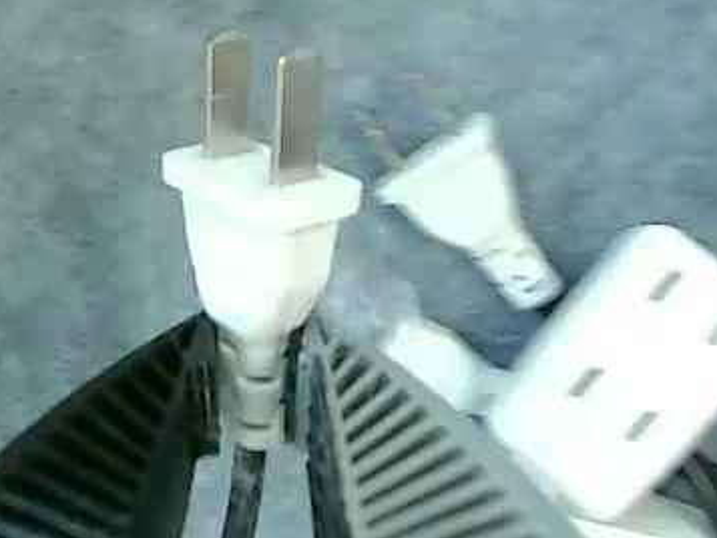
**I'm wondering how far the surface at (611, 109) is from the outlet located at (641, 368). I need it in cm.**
4.9

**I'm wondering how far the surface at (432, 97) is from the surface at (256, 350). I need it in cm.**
8.0

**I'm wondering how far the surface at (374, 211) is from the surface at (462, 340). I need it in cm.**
3.3

